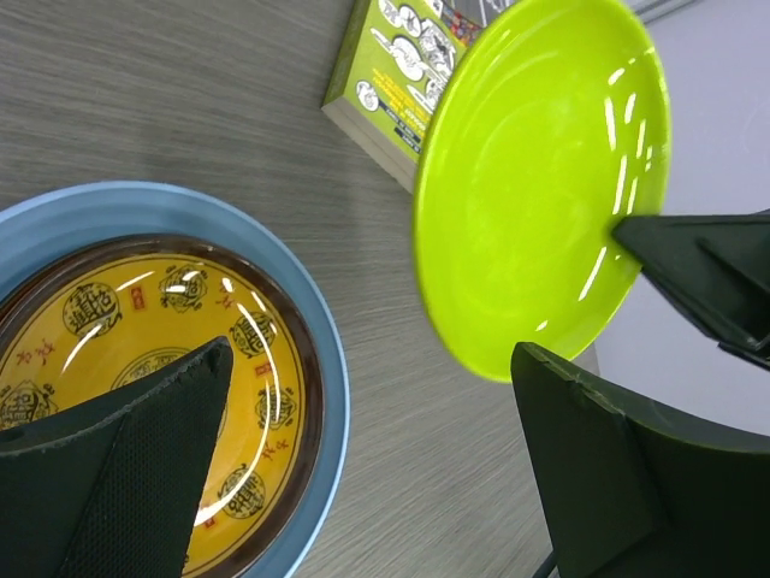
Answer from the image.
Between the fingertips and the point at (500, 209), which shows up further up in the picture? The point at (500, 209) is further up in the picture.
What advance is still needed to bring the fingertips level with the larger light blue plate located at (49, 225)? Along where the gripper points, the separation between its tips and the larger light blue plate located at (49, 225) is 52 millimeters.
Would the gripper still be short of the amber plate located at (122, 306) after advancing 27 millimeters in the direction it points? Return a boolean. true
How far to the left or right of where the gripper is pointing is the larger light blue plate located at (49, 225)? The lateral move that lines the hand up with the larger light blue plate located at (49, 225) is 124 millimeters to the left.
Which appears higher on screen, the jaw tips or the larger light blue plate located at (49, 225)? The larger light blue plate located at (49, 225) is higher in the photo.
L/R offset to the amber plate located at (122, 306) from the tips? The lateral move that lines the hand up with the amber plate located at (122, 306) is 107 millimeters to the left.
